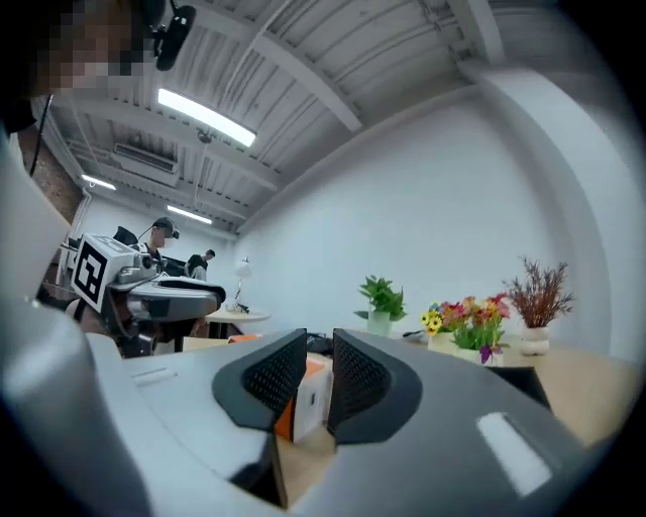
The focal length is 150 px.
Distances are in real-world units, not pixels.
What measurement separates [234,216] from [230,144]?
213.0cm

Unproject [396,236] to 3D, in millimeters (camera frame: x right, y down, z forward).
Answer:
(513, -144, 1014)

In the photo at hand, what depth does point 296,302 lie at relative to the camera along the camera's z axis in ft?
5.432

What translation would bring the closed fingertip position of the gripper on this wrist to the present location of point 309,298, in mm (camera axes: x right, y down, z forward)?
(-137, 368, 1418)

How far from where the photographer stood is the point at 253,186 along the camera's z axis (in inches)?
103.05

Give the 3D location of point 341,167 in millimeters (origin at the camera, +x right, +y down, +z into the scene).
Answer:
(199, -986, 1523)

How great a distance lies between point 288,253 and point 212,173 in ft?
7.232

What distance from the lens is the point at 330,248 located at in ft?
4.735

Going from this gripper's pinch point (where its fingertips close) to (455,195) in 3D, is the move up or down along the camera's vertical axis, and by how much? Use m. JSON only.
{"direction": "up", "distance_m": 0.442}

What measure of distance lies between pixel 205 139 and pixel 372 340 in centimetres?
217.8

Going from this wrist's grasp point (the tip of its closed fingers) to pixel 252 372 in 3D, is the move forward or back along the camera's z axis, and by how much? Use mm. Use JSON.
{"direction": "back", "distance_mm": 56}

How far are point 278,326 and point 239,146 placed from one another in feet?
8.568

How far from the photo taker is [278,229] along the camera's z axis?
223.5 cm

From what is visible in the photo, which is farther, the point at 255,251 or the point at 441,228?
the point at 255,251

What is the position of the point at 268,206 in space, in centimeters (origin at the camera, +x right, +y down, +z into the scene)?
(-99.1, -92.4, 261.7)

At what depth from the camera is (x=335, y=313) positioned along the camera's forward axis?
1265 mm

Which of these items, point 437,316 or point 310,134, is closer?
point 437,316

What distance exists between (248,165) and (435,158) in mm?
2344

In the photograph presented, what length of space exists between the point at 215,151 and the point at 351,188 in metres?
1.940

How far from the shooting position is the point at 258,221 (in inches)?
112.59

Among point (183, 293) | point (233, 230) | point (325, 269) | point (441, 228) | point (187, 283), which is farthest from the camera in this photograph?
point (233, 230)

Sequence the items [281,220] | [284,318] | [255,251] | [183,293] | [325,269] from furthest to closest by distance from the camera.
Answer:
[255,251]
[281,220]
[284,318]
[325,269]
[183,293]

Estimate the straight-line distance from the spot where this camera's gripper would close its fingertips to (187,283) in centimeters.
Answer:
19.4

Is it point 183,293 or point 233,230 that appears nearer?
point 183,293

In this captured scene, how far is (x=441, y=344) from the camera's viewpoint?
1.213ft

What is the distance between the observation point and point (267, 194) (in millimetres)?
2731

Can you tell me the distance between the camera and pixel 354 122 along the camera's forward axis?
1.233 meters
